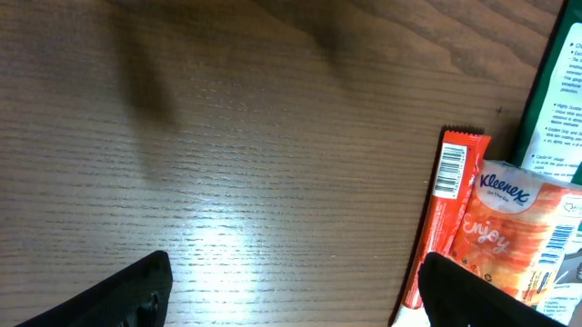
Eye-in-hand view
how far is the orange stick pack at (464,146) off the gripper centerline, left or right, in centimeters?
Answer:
About 10 centimeters right.
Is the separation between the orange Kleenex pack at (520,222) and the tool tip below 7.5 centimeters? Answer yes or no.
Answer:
No
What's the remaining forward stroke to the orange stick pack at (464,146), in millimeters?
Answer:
Approx. 94 millimeters.
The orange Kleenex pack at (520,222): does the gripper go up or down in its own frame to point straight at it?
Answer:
Shift down.
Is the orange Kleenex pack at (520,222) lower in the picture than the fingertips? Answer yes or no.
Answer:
No.
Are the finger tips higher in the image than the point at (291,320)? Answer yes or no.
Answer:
Yes.
